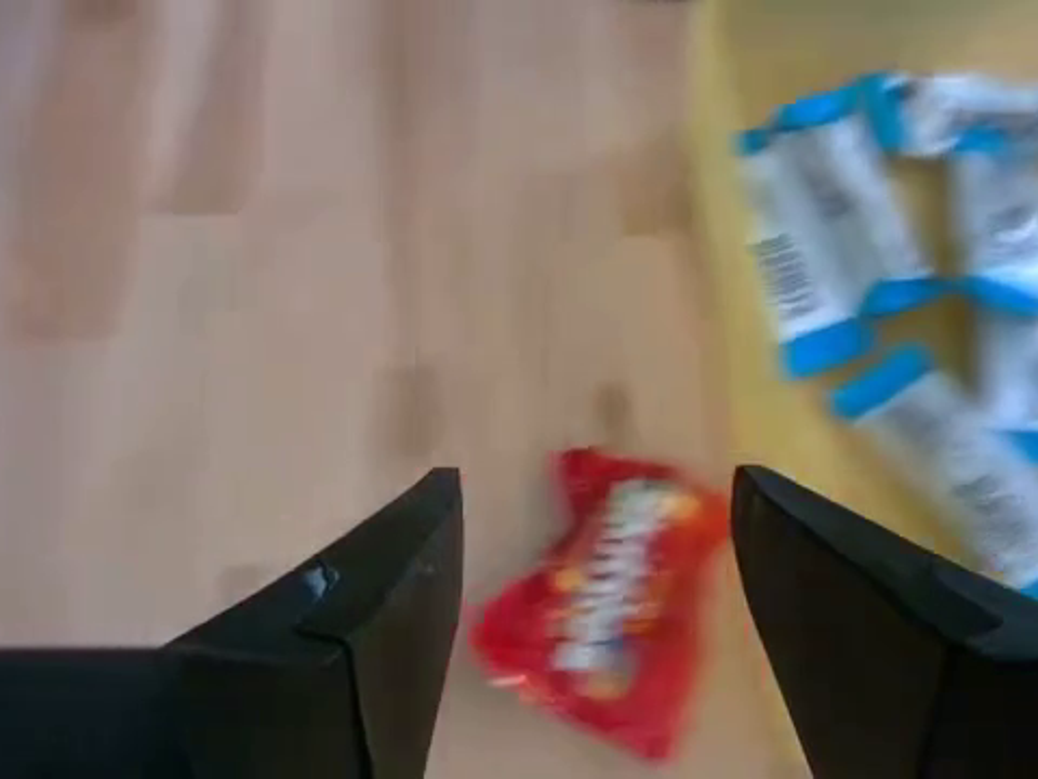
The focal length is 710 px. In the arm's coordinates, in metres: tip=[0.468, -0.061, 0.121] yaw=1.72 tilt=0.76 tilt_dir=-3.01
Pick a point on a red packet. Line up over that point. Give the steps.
Red packet: at (597, 600)
Going straight down, the gripper lands at: (580, 585)
Offset right in the picture ≈ 0.005 m
Offset up in the picture ≈ -0.004 m
Picture right, in the arm's axes = (cos(yaw), sin(yaw)) = (cos(1.72), sin(1.72)) = (-0.149, 0.989)
Picture up, in the arm's axes = (-sin(yaw), cos(yaw)) = (-0.989, -0.149)
Move = offset right * picture right + offset up * picture up = 0.005 * (-0.149, 0.989) + (-0.004) * (-0.989, -0.149) = (0.003, 0.006) m
Target = tip + move = (0.468, -0.061) + (0.003, 0.006) = (0.471, -0.055) m
Length of the move = sqrt(0.003^2 + 0.006^2) = 0.007 m
Lined up to begin with (within 0.02 m)? 0.007 < 0.02, so yes
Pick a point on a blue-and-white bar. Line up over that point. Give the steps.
Blue-and-white bar: at (833, 215)
Going straight down, the gripper lands at: (580, 585)
Offset right in the picture ≈ 0.089 m
Offset up in the picture ≈ 0.124 m
Picture right, in the arm's axes = (cos(yaw), sin(yaw)) = (cos(1.72), sin(1.72)) = (-0.149, 0.989)
Picture up, in the arm's axes = (-sin(yaw), cos(yaw)) = (-0.989, -0.149)
Move = offset right * picture right + offset up * picture up = 0.089 * (-0.149, 0.989) + 0.124 * (-0.989, -0.149) = (-0.136, 0.070) m
Target = tip + move = (0.468, -0.061) + (-0.136, 0.070) = (0.332, 0.009) m
Length of the move = sqrt((-0.136)^2 + 0.070^2) = 0.153 m
Lined up to begin with (within 0.02 m)? 0.153 >= 0.02, so no
